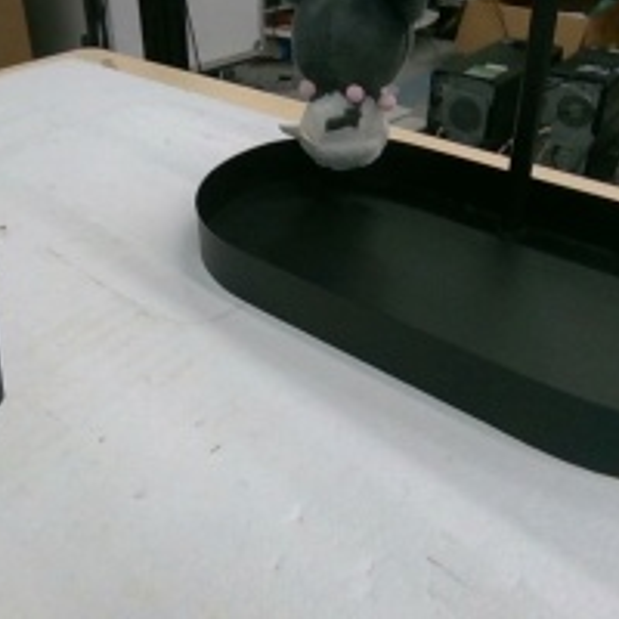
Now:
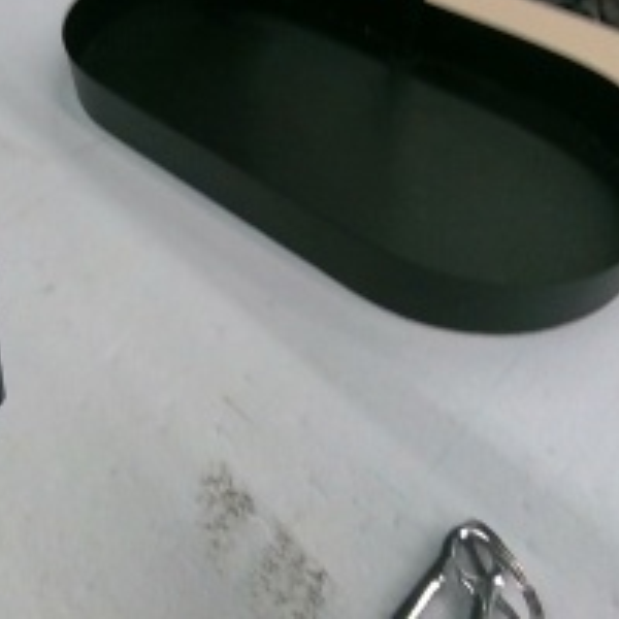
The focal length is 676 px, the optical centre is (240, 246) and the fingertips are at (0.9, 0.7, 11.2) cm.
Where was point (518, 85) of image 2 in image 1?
out of view
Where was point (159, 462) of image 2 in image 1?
out of view
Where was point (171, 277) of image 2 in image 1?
[339, 433]
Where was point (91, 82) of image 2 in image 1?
[225, 244]
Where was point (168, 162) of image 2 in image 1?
[313, 322]
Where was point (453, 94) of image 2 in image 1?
[568, 259]
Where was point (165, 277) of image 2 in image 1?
[333, 433]
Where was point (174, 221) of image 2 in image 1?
[328, 379]
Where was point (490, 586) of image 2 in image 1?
out of view
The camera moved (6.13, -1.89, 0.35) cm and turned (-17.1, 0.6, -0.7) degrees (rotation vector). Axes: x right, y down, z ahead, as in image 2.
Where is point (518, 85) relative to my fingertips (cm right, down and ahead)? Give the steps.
Same point in image 1: out of view, so can't triangulate
Depth by eye ≈ 32.6 cm
Right of the camera ≈ 13.5 cm
Down from the camera ≈ -7.9 cm
From the fingertips = (right, down, depth) - fingertips = (13.5, -7.9, 32.6) - (0.9, 0.7, 11.2) = (12.6, -8.6, 21.4) cm
Between the fingers? no
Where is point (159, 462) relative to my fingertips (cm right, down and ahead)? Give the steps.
Same point in image 1: out of view, so can't triangulate
Depth by eye ≈ 21.4 cm
Right of the camera = (x - centre x) * depth / focal length = (159 - 240) * 21.4 / 676 = -2.6 cm
Down from the camera = (y - centre y) * depth / focal length = (462 - 246) * 21.4 / 676 = 6.8 cm
From the fingertips = (right, down, depth) - fingertips = (-2.6, 6.8, 21.4) - (0.9, 0.7, 11.2) = (-3.5, 6.1, 10.2) cm
Between the fingers? no
